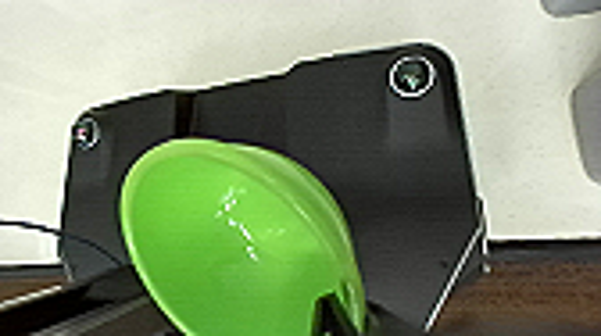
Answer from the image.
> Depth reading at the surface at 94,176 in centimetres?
55.5 cm
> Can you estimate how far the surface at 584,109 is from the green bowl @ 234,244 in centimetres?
70.9 cm
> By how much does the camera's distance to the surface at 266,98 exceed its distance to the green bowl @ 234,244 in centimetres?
34.6 cm
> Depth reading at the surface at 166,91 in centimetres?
55.1 cm
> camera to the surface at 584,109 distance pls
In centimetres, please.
58.9 cm
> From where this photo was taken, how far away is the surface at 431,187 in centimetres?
39.4 cm
